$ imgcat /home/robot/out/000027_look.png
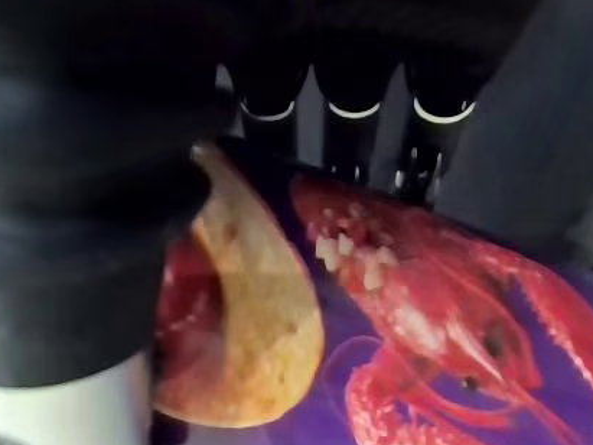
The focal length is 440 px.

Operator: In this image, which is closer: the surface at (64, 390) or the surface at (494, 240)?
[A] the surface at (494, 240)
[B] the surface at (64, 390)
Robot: B
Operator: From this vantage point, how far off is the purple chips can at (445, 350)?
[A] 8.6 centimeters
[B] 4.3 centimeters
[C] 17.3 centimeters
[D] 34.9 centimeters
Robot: A
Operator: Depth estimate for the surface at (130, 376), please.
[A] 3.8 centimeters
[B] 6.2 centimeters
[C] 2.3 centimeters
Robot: B
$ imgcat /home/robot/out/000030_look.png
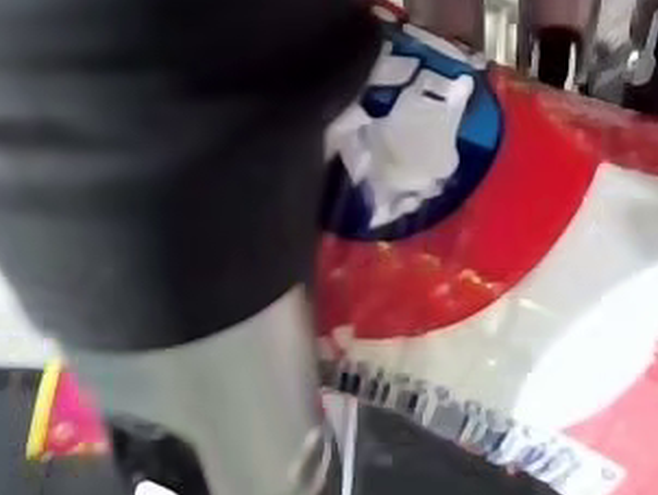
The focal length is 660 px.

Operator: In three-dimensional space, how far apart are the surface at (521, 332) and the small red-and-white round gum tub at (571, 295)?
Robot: 0.9 centimeters
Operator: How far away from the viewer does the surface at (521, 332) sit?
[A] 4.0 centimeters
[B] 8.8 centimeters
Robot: B
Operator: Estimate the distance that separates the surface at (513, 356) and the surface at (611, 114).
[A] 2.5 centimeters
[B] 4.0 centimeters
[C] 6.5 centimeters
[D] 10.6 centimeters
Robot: B
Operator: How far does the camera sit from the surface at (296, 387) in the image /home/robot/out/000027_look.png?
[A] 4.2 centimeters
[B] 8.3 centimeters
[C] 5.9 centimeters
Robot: B
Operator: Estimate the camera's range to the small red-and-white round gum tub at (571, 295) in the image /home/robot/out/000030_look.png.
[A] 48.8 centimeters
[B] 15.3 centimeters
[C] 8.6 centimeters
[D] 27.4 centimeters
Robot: C
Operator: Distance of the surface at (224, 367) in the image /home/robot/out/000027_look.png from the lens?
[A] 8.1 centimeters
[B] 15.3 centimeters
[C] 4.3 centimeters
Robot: A
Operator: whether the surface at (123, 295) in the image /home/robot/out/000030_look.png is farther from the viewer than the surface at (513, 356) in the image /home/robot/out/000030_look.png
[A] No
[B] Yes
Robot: A
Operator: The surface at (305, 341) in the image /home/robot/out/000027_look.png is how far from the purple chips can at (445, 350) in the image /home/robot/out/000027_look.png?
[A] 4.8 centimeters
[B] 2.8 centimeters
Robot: B
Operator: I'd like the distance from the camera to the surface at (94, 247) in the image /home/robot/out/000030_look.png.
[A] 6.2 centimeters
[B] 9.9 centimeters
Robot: A
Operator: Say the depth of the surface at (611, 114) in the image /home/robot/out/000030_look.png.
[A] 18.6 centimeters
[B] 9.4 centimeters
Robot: B
